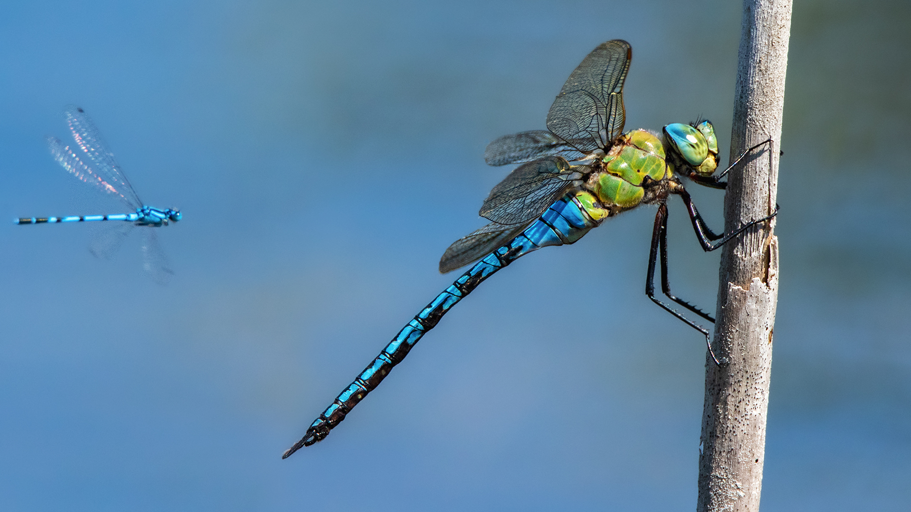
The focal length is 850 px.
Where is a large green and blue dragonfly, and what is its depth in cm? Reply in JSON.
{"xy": [567, 199], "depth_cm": 11.8}
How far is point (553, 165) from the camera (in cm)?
11.8
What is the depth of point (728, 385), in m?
0.100
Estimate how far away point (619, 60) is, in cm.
11.4
